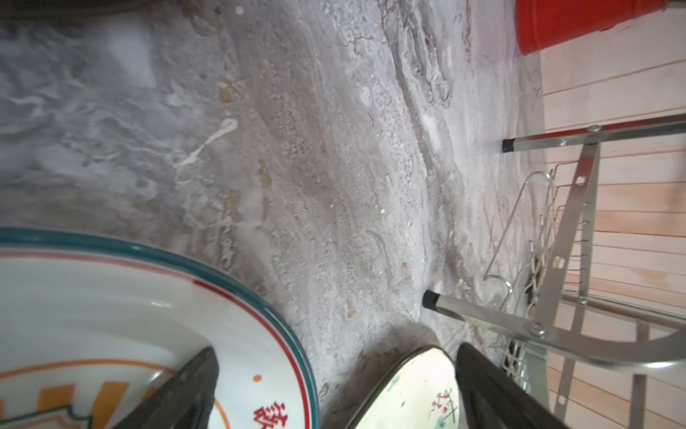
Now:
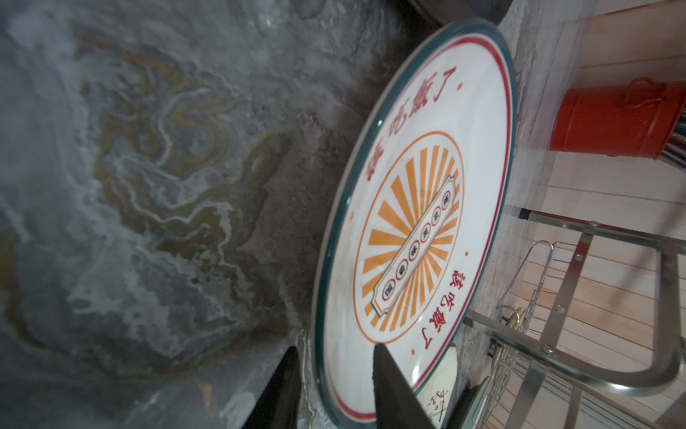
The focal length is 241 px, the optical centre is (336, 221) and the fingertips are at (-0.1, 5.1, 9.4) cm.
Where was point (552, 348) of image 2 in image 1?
[543, 328]
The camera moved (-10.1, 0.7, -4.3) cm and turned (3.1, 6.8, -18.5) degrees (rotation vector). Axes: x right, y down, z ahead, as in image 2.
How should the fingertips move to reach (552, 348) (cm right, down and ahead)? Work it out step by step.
In image 1: (543, 328)
Lens distortion: small
Without the rotation = (543, 328) rotated by (-3.1, -6.8, 18.5) degrees = (461, 388)
Disparity in x = 461 - 552 = -91 px
Pixels from centre = 461 - 336 = 125 px
Depth = (focal length * move right - pixels from centre * move ahead) / disparity = (241 * (-10.1) - 125 * (-4.3)) / (-91) = (-2434.1 - (-537.5)) / (-91) = -1896.6 / (-91) = 20.8 cm
Right of the camera: about 18.8 cm
Down from the camera: about 10.3 cm
Offset = (right, down, depth) - fingertips = (18.8, 10.3, 20.8) - (-0.1, 5.1, 9.4) = (18.9, 5.2, 11.4) cm
Would closing now pinch that exact spot? no
